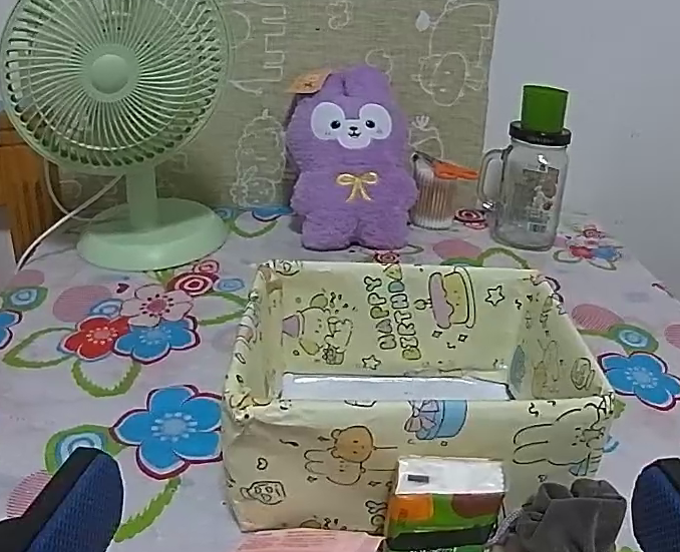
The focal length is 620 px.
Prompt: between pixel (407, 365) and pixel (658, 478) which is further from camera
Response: Pixel (407, 365).

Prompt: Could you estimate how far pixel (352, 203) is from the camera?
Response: 65.5 centimeters.

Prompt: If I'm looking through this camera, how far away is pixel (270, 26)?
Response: 69.7 centimeters.

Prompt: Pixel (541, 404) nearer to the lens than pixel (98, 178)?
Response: Yep.

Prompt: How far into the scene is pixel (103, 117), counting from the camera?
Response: 50.6 centimeters.

